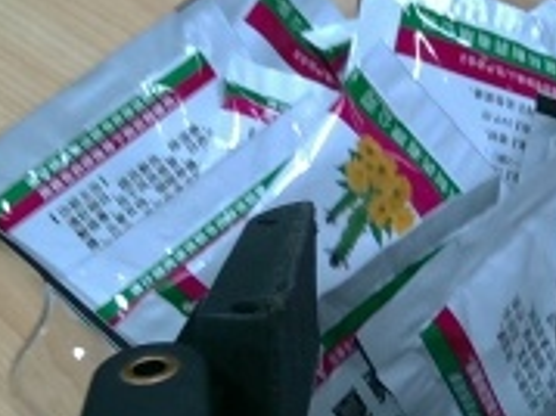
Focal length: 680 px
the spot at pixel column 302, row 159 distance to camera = 13.4 centimeters
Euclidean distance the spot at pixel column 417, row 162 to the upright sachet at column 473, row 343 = 4.7 centimeters
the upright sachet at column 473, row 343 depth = 11.5 centimeters
